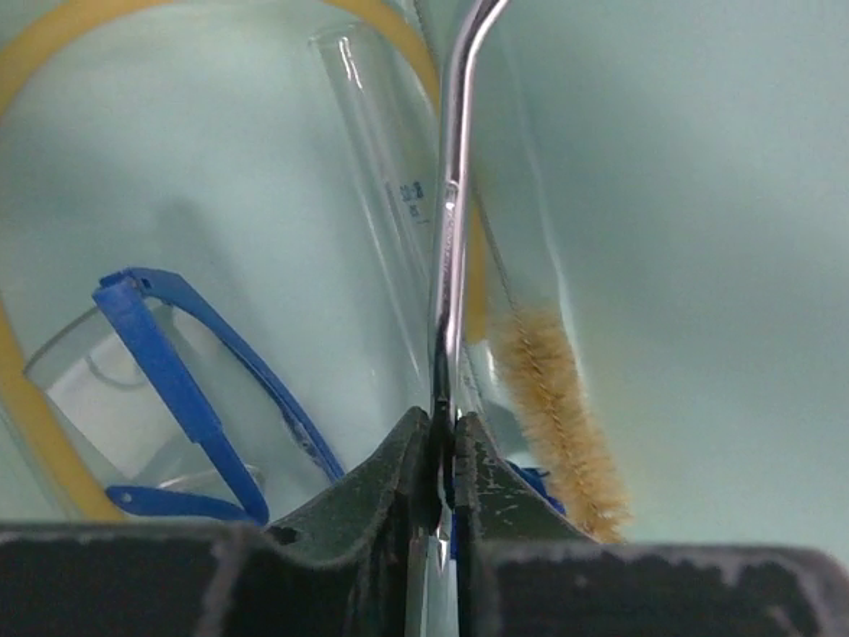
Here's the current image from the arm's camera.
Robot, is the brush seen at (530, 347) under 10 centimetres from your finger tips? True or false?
true

